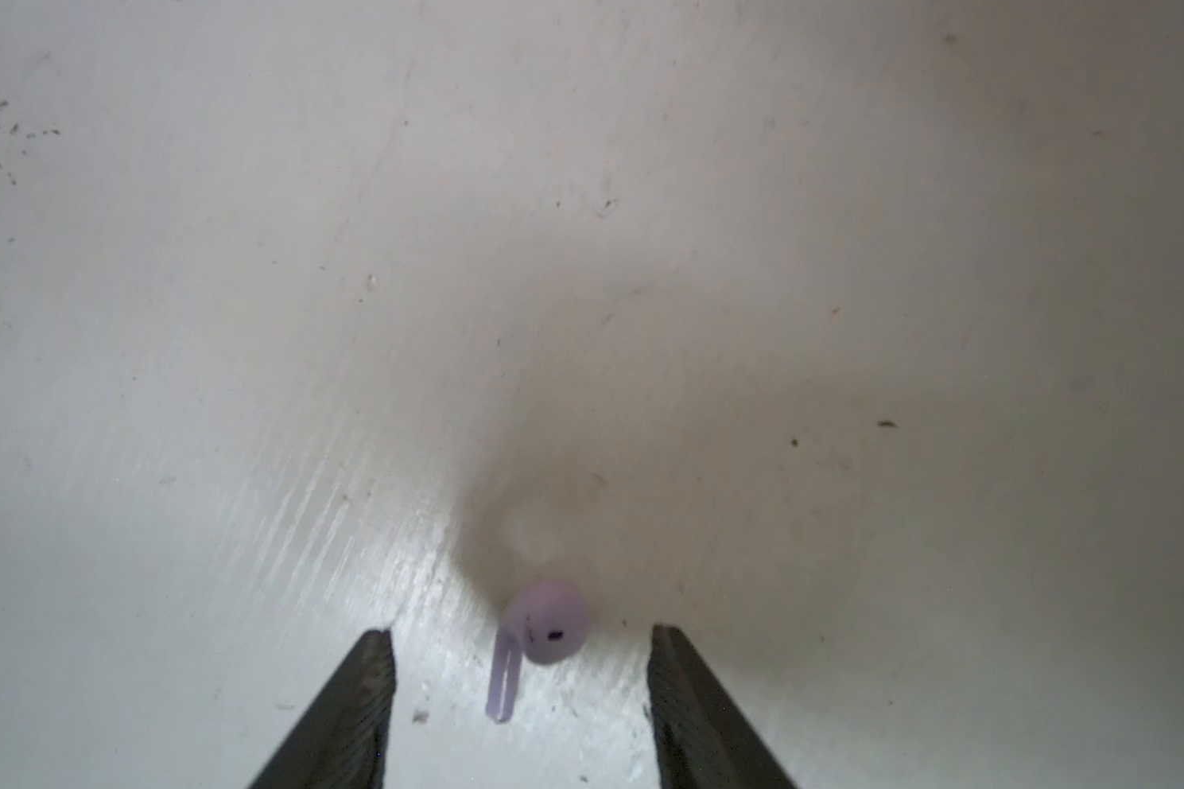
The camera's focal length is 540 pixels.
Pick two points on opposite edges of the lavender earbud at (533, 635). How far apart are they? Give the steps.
Actual size ≈ 2.9 cm
Opposite edges: (490, 679), (578, 591)
Apparent size = √((578 − 490)² + (679 − 591)²) = 124 px
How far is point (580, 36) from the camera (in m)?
0.109
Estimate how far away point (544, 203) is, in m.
0.112
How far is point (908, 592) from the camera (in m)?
0.108
